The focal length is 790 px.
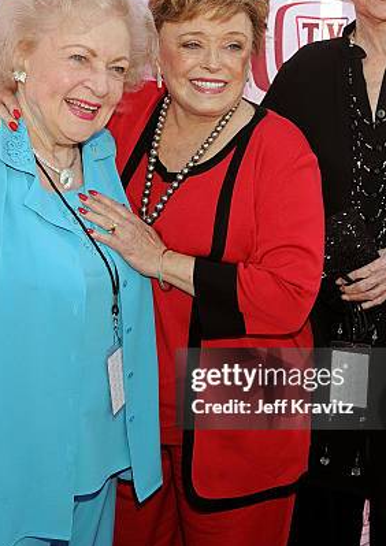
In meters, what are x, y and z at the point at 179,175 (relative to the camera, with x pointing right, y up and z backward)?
(-0.03, 0.22, -1.79)

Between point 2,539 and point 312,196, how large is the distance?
95cm

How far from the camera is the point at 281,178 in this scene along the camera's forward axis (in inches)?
67.8

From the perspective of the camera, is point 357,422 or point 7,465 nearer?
point 7,465

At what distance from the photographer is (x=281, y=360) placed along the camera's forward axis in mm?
1864

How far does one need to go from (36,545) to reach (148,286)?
1.89 ft

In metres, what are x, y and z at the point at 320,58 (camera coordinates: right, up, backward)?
(0.35, 0.59, -2.13)

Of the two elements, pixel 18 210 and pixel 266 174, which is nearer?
pixel 18 210

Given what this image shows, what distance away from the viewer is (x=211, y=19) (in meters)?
1.70

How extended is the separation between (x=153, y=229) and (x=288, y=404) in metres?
0.53

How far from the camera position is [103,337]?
5.25ft

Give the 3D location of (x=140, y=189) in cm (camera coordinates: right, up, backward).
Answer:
(-12, 19, -184)

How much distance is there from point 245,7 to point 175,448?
1.04 meters

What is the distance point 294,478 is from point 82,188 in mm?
874

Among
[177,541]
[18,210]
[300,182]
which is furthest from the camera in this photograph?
[177,541]

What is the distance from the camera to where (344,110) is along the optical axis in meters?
2.02

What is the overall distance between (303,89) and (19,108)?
845mm

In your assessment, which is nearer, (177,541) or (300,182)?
(300,182)

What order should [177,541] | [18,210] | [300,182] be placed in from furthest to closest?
1. [177,541]
2. [300,182]
3. [18,210]

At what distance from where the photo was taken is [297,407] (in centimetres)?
190

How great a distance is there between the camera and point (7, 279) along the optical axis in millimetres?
1433

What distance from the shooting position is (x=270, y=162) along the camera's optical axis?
1742 mm

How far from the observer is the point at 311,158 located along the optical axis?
1.78 metres
